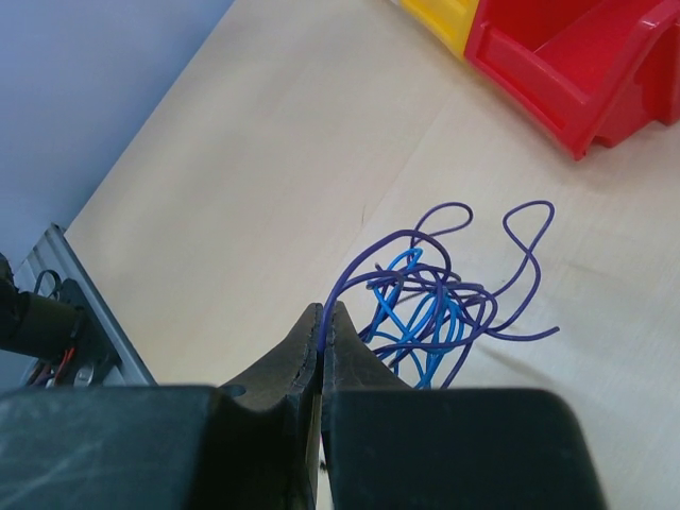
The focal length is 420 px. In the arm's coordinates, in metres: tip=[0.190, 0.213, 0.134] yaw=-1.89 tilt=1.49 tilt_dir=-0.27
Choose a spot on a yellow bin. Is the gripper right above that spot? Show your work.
Yellow bin: at (449, 18)
Going straight down, the gripper lands at: (443, 392)
Error right in the image ~ 0.064 m
Error up in the image ~ 0.244 m
Image right, in the arm's axes = (cos(yaw), sin(yaw)) = (cos(-1.89), sin(-1.89)) = (-0.314, -0.949)
Image up, in the arm's axes = (-sin(yaw), cos(yaw)) = (0.949, -0.314)
Move = error right * image right + error up * image up = 0.064 * (-0.314, -0.949) + 0.244 * (0.949, -0.314) = (0.211, -0.137) m
Target = tip + move = (0.190, 0.213) + (0.211, -0.137) = (0.401, 0.076) m
Distance to move = sqrt(0.211**2 + (-0.137)**2) = 0.252 m
Lined up (within 0.02 m)? 0.252 >= 0.02, so no
